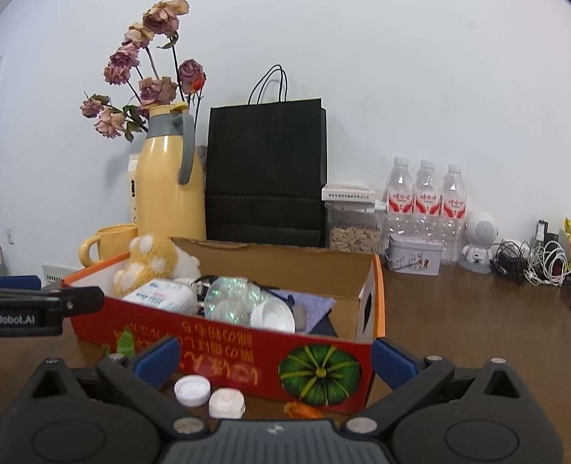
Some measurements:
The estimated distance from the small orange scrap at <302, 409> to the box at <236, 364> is 6.0 centimeters.
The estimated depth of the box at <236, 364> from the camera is 20.4 centimeters.
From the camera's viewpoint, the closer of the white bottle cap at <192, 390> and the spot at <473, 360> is the white bottle cap at <192, 390>.
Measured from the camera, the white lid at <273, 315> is 24.0 centimeters away.
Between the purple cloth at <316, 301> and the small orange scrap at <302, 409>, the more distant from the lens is the purple cloth.
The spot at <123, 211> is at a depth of 83.8 centimeters.
